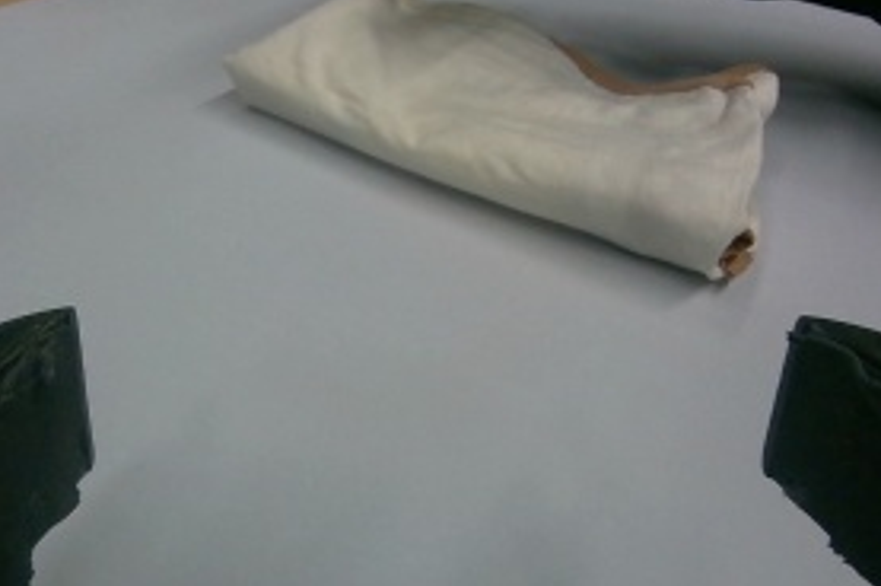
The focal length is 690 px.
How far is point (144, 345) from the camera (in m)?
0.20
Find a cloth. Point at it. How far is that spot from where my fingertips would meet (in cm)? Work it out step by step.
Where the fingertips would meet: at (421, 358), depth ≈ 11.4 cm
Cloth: at (516, 106), depth ≈ 28.8 cm
Ahead = object depth - fingertip depth = 28.8 - 11.4 = 17.4 cm
Right of the fingertips ≈ 5.5 cm
Down from the fingertips ≈ -9.3 cm
Distance = √(ahead² + right² + down²) = √(17.4² + 5.5² + (-9.3)²) = 20.5 cm
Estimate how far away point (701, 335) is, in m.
0.22
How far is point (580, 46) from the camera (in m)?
0.39
